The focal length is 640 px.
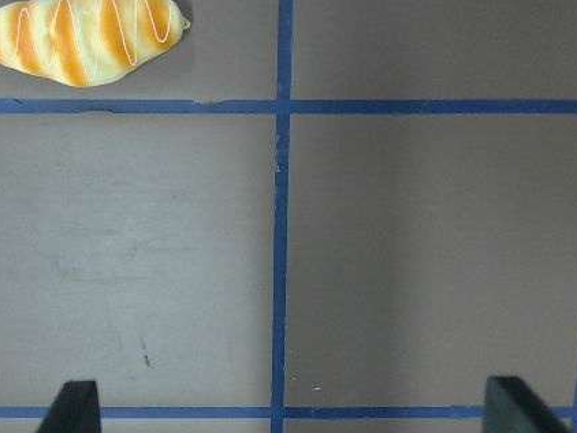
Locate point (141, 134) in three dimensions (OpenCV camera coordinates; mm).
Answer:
(-106, -59, 458)

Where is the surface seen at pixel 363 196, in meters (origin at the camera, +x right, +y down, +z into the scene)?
(0.055, -0.015, 0.477)

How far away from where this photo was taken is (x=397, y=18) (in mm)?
453

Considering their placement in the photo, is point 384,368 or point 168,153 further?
point 384,368

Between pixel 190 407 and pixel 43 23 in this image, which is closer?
pixel 43 23

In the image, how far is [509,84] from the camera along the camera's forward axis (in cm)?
46.6

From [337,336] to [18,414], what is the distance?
26.3cm

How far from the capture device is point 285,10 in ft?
1.47

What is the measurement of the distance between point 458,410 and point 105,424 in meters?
0.28

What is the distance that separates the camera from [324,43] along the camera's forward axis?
1.486 ft

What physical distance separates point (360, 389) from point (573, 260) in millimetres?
190

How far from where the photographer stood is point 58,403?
0.408ft

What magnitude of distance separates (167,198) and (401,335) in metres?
0.21

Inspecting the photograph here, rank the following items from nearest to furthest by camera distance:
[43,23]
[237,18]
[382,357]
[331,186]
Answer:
[43,23]
[237,18]
[331,186]
[382,357]

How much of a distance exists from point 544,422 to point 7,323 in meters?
0.45

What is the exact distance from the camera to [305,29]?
45.0 cm

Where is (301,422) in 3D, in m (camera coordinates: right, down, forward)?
(0.010, 0.166, 0.512)

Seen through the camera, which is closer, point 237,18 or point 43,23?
point 43,23

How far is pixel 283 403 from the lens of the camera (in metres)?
0.51

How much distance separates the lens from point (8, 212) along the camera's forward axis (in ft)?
1.52

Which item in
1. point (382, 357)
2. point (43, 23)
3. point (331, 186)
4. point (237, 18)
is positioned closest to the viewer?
point (43, 23)

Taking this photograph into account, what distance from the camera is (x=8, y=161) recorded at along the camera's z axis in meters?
0.46

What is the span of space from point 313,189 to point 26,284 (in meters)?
0.23
